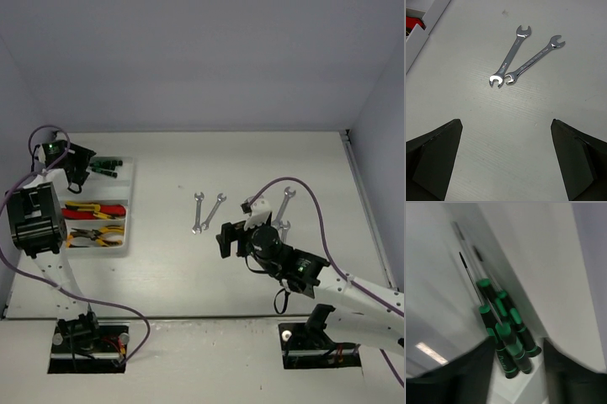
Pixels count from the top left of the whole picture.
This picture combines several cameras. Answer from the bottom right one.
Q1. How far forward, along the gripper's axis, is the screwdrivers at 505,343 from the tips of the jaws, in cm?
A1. 0.9

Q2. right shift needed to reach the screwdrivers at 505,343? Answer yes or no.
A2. No

